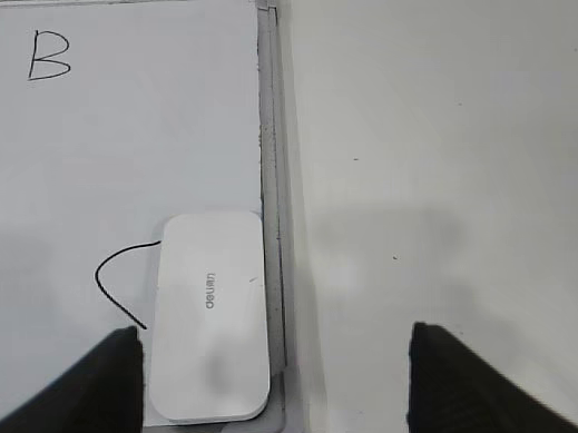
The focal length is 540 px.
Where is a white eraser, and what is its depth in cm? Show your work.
Position in the image: (212, 316)
Edges: (152, 320), (266, 315)
Apparent size = sqrt((266 - 152)**2 + (320 - 315)**2) = 114 px
Real size ~ 6.2 cm
Distance from the camera = focal length * real size / apparent size = 540 * 6.2 / 114 = 29.4 cm
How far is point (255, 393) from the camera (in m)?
0.275
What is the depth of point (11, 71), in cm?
47.2
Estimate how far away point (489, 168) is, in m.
0.407
